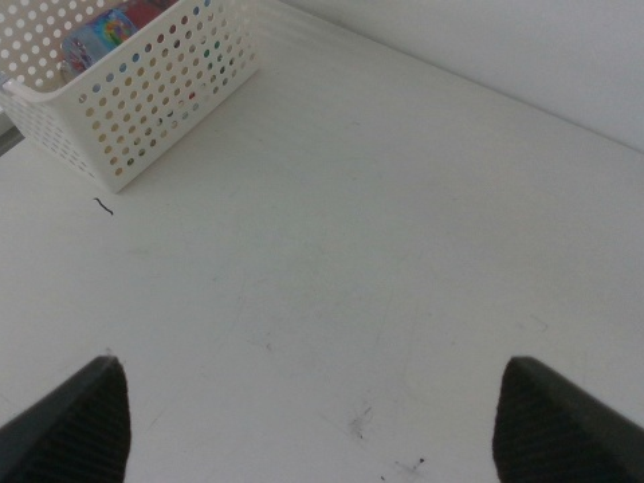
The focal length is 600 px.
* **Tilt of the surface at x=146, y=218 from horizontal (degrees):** 0
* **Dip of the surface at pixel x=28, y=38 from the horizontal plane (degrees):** 89
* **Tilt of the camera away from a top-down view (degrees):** 35
